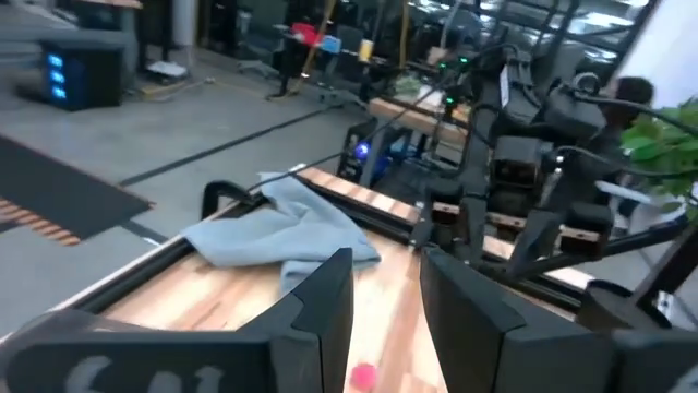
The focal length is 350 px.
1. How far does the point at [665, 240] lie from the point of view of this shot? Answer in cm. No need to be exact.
57 centimetres or so.
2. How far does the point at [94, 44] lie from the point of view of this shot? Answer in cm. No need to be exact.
288 centimetres or so.
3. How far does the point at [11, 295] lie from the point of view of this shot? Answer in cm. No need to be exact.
134 centimetres or so.
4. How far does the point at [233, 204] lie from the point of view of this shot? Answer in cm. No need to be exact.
66 centimetres or so.
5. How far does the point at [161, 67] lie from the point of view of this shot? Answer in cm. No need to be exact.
400 centimetres or so.
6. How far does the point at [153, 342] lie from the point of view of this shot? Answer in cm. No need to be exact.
4 centimetres or so.
